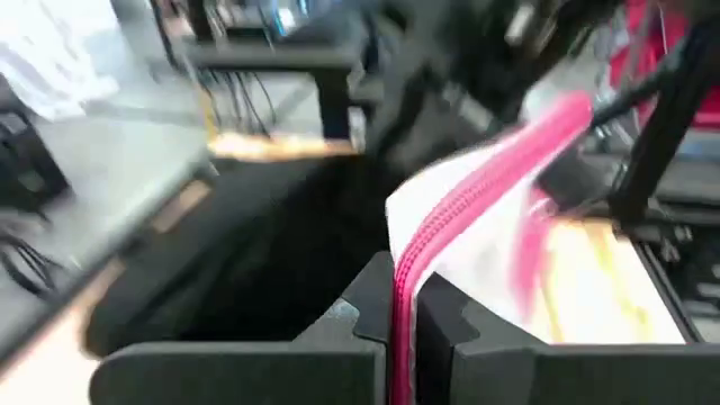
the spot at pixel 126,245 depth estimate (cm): 54
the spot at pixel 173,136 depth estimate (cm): 280
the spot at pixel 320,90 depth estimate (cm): 84
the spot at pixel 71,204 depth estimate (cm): 214
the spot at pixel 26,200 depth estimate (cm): 207
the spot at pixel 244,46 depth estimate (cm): 89
